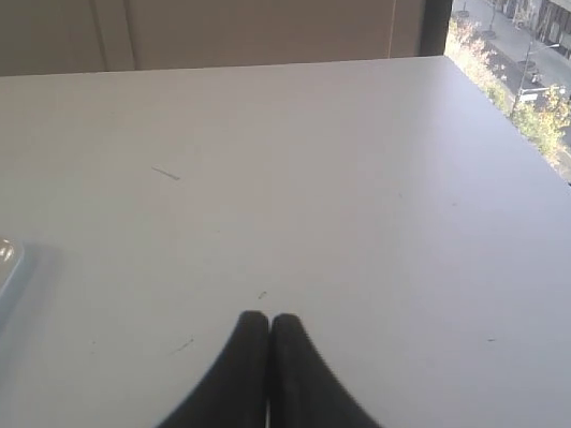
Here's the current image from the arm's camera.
Say which is more distant from the camera: the spot at pixel x=542, y=267 or the spot at pixel x=332, y=142. Use a full sentence.
Depth comparison of the spot at pixel x=542, y=267 and the spot at pixel x=332, y=142: the farther is the spot at pixel x=332, y=142.
is the spot at pixel x=427, y=187 closer than 900 mm to the camera
Yes.
Compute the depth of the spot at pixel x=426, y=293 in camera coordinates. Give it in millimeters. Use a full sentence.
Relative to the camera, the spot at pixel x=426, y=293 sits at a depth of 325 mm.
Could you estimate how far the spot at pixel x=349, y=124 is from the camera? Give it in millimeters. Use a full sentence.
From where the picture was taken, the spot at pixel x=349, y=124 is about 514 mm away.
What's the distance to the spot at pixel x=452, y=93 from the camera position? Give it in millimeters. Use a full sentence.
From the viewpoint of this photo, the spot at pixel x=452, y=93 is 560 mm away.
How far is the spot at pixel x=564, y=412 from me, looking through this camera? Give it in millimeters. Use a full sentence.
From the lens, the spot at pixel x=564, y=412 is about 257 mm away.
What distance is there between the spot at pixel x=427, y=187 and the spot at pixel x=452, y=93? Give it in millimeters. Use a full sentence.
A straight line from the spot at pixel x=427, y=187 to the spot at pixel x=452, y=93 would be 187 mm long.
